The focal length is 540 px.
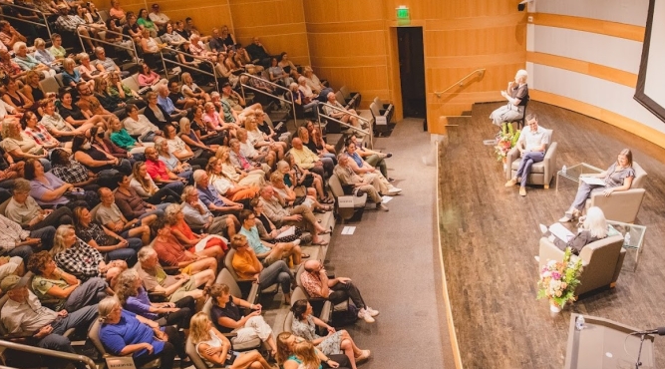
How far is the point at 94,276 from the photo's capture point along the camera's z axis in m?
4.48

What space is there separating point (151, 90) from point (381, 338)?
498cm

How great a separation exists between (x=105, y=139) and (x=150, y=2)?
5283mm

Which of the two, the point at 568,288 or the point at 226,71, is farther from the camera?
the point at 226,71

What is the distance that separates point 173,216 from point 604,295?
3793 mm

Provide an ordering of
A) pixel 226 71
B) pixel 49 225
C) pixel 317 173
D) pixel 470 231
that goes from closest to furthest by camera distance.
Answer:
pixel 49 225 < pixel 470 231 < pixel 317 173 < pixel 226 71

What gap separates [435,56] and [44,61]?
623 centimetres

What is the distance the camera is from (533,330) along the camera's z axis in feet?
13.6

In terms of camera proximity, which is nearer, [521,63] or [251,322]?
[251,322]

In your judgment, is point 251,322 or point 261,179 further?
point 261,179

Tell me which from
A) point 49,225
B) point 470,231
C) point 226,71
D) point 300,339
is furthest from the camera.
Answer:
point 226,71

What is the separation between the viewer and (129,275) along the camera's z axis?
413 cm

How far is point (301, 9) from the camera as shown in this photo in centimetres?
1046

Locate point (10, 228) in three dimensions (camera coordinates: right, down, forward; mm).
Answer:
(-2645, 364, 4582)

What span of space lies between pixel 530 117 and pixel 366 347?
16.8 ft

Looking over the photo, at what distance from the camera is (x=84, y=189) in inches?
218

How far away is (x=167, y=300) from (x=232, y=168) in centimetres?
229

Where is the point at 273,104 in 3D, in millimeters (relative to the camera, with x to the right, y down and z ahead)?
(-1013, -1389, 9415)

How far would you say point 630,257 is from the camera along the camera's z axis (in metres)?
4.71

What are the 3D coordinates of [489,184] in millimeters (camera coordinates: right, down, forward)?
(1904, -6, 6526)

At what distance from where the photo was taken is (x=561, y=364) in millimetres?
3801

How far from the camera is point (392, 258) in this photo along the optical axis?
6161 millimetres

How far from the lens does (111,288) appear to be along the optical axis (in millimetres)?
4371
